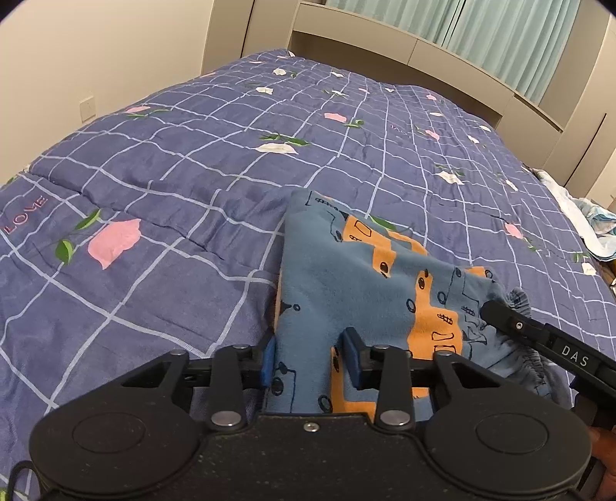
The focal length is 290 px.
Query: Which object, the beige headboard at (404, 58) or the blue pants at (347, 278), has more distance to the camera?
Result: the beige headboard
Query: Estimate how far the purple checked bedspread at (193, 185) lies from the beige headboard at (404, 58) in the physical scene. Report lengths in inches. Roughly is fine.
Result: 65 inches
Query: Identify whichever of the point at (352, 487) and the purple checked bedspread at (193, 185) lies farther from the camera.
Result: the purple checked bedspread at (193, 185)
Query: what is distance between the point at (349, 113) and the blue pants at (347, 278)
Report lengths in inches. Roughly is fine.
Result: 19 inches
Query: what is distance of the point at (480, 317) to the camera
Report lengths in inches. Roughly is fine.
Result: 8 inches
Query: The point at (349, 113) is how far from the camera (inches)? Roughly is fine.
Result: 21 inches
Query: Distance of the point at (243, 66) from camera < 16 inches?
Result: no
